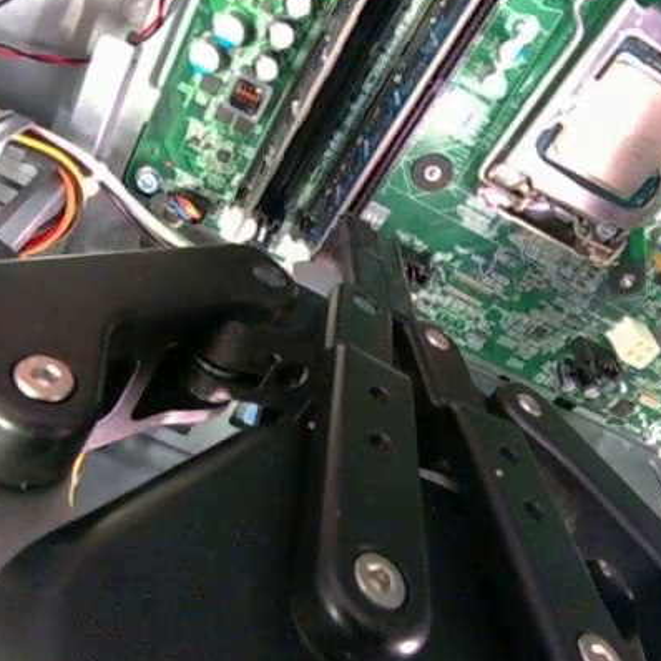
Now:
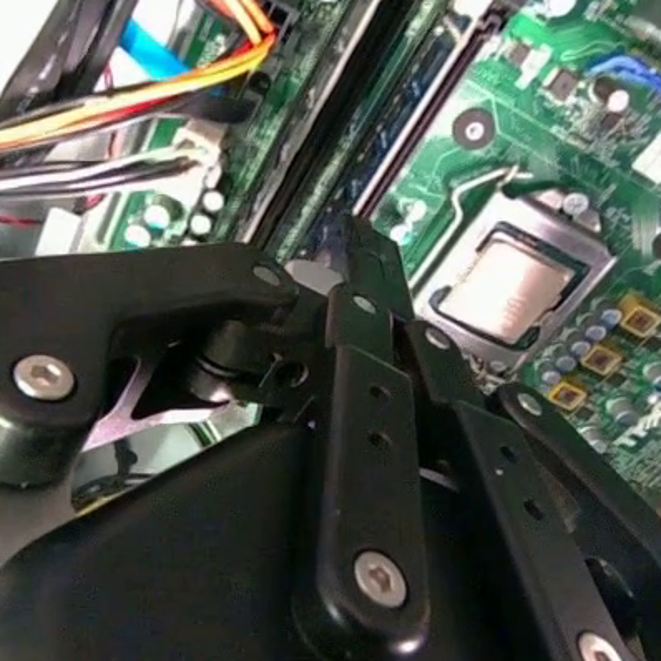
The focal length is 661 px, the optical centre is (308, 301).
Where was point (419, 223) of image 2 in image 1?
[529, 46]
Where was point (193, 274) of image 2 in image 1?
on the gripper
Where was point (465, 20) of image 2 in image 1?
out of view
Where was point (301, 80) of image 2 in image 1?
out of view
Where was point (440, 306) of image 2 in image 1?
[548, 151]
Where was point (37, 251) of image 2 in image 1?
[82, 93]
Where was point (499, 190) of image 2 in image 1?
out of view
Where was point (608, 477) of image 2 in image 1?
on the gripper
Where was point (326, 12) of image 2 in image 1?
out of view
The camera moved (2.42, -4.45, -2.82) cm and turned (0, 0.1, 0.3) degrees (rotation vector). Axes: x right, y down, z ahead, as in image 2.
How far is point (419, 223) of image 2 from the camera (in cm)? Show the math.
In image 1: (529, 46)
Lens distortion: small
Corrected for the turn = (529, 46) rotated by (0, -0.1, -0.3) degrees = (526, 45)
Shift in y = 45 - 223 = -178 px
Pixels from centre = 45 - 301 = -256 px
Depth = (focal length * move down - pixels from centre * move ahead) / shift = (661 * (-4.45) - (-256) * (-2.82)) / (-178) = (-2941.45 - 721.92) / (-178) = -3663.37 / (-178) = 20.6 cm
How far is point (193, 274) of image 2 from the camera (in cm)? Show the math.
In image 1: it moves with the camera, so can't triangulate
Depth by eye: about 10.9 cm
